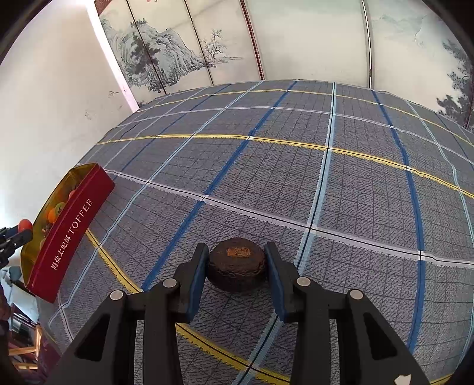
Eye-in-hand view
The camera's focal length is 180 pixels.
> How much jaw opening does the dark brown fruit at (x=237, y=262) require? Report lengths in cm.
3.5 centimetres
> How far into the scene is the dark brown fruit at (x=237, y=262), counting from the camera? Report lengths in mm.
102 millimetres
